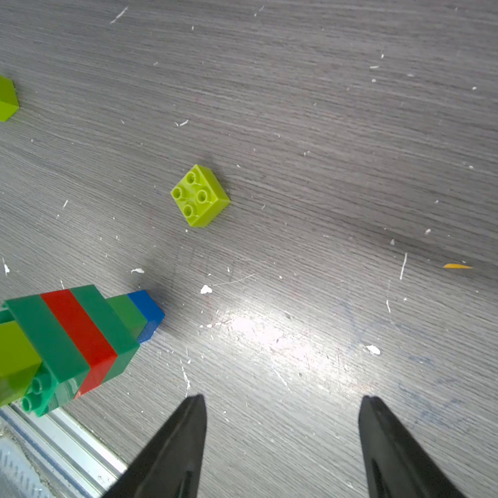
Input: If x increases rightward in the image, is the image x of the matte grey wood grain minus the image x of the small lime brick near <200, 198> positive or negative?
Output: positive
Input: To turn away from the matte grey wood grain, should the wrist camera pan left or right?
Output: left
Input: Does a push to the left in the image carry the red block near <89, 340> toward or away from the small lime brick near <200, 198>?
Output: away from
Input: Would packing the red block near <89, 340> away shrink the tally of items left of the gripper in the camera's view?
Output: yes
